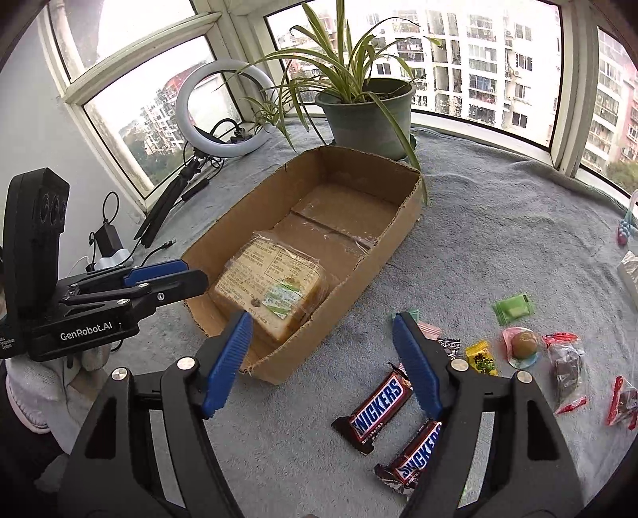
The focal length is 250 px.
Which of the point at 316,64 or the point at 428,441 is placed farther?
the point at 316,64

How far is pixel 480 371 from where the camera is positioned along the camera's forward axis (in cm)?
15.6

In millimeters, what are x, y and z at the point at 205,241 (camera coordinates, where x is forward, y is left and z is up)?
(268, 137, 12)

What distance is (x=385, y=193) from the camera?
0.298m

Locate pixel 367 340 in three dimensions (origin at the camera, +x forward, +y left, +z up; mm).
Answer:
(212, -43, -82)

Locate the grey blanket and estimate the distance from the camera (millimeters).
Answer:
(499, 223), 245 millimeters

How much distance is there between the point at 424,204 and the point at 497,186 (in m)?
0.130

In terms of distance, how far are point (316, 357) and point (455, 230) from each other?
0.208 metres

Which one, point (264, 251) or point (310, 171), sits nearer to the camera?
point (264, 251)

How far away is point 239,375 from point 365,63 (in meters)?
0.428

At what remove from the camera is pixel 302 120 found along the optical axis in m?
0.449

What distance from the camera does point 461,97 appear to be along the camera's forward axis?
0.331 meters

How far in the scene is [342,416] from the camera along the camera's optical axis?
0.174m

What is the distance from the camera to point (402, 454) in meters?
0.130

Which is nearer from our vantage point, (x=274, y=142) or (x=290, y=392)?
(x=290, y=392)

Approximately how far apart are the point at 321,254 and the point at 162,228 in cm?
35.7

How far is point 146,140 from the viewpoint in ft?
1.439

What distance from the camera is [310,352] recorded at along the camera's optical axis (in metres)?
0.210
